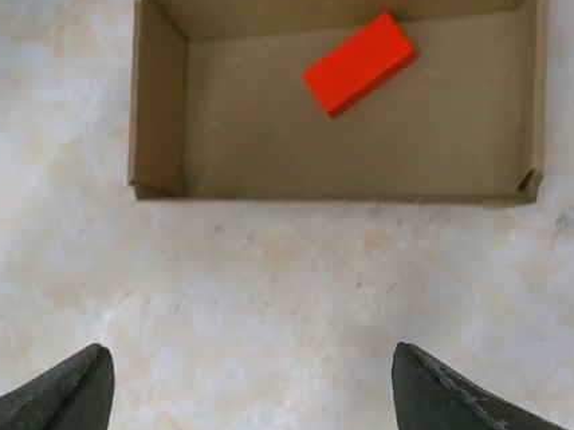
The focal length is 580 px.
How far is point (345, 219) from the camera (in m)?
0.292
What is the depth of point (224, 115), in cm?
31.2
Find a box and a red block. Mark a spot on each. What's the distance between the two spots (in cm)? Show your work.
Box: at (246, 11), depth ≈ 29.0 cm
Red block: at (373, 56), depth ≈ 27.6 cm
Gap across the image ≈ 6.7 cm
Depth gap = 29.0 - 27.6 = 1.4 cm
Total distance = sqrt(gap across the image^2 + depth gap^2) = sqrt(6.7^2 + 1.4^2) = 6.8 cm
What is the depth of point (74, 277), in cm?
33.8
